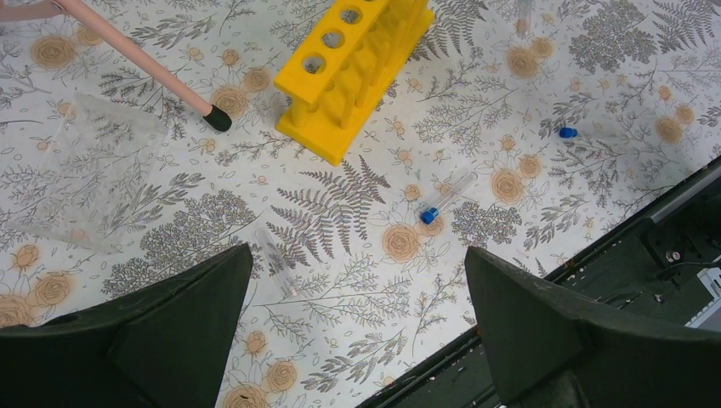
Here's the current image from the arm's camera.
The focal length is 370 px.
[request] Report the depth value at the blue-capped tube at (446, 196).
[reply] 40.6 cm
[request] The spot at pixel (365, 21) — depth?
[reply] 33.6 cm
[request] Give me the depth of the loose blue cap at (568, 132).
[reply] 44.4 cm
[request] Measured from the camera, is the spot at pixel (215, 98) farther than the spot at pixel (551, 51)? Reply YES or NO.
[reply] NO
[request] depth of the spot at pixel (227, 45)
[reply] 40.5 cm
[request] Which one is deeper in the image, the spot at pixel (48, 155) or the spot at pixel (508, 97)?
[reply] the spot at pixel (508, 97)
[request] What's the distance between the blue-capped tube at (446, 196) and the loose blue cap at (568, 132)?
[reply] 18.2 cm
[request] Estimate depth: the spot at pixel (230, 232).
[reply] 36.1 cm
